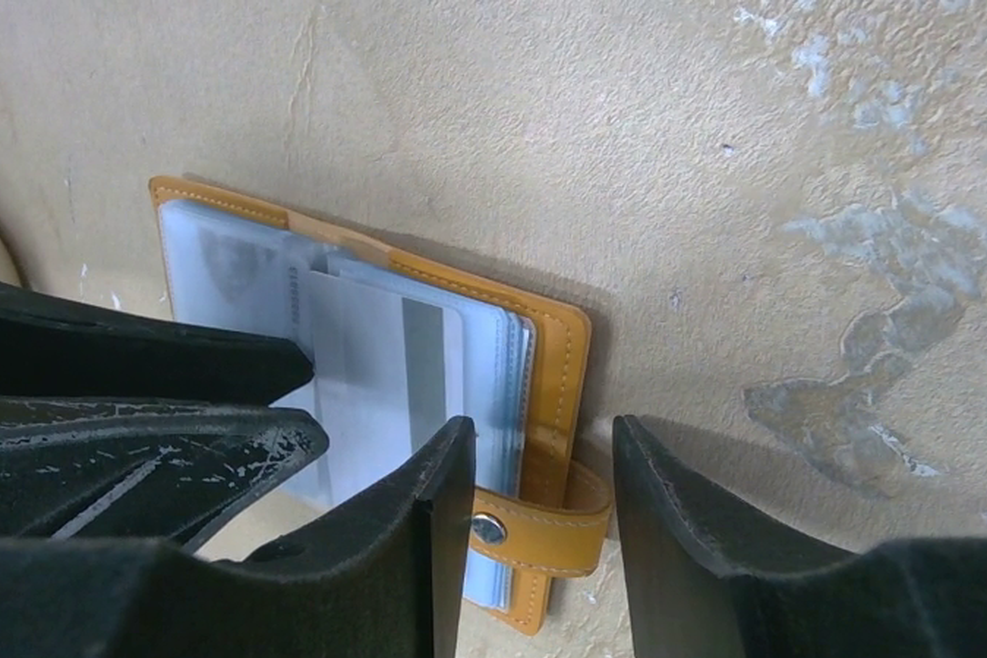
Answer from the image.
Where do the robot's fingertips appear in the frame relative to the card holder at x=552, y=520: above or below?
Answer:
above
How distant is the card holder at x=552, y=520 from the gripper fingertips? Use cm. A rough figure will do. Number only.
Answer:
2
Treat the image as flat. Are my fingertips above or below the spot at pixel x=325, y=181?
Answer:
below
